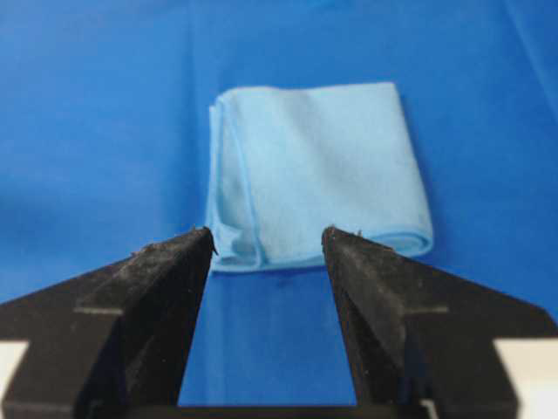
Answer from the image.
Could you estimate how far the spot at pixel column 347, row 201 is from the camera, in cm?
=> About 38.2cm.
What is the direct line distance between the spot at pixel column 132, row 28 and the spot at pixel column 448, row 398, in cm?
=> The distance is about 52.2cm.
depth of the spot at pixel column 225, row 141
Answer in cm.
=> It's 42.8cm away.
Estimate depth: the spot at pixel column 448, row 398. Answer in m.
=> Roughly 0.078m.
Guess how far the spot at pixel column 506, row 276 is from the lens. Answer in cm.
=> It's roughly 36.7cm from the lens.
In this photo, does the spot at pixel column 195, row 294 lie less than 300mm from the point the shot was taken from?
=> Yes
